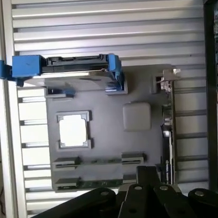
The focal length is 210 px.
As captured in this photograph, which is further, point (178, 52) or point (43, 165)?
point (43, 165)

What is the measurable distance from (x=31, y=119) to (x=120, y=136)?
0.519 feet

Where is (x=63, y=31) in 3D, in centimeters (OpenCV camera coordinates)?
(-7.8, -13.3, 36.6)

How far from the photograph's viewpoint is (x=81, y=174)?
361 mm

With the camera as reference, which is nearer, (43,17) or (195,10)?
(195,10)

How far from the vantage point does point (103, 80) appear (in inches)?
9.64

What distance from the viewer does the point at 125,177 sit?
34.8 cm

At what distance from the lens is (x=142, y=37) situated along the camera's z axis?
351 mm

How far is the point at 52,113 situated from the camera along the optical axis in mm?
363

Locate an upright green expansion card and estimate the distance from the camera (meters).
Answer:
(168,133), 0.272 meters

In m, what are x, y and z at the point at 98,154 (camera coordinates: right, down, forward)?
(-0.017, 0.076, 0.356)

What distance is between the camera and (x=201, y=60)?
1.116ft

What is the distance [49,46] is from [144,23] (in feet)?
0.555

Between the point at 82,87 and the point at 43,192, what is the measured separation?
0.691ft

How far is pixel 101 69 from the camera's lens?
0.203 meters

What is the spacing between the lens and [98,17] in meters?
0.359

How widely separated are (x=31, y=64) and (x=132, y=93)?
0.182 metres

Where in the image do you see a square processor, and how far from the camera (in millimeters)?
(74, 129), 345 millimeters
